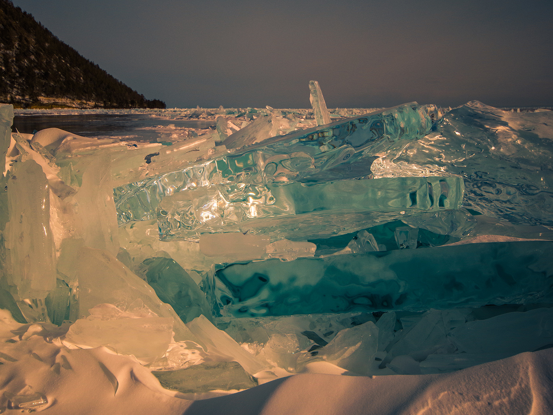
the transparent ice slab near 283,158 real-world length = 1.65 m
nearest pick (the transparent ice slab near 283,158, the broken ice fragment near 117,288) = The broken ice fragment
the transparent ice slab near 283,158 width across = 0.22 m
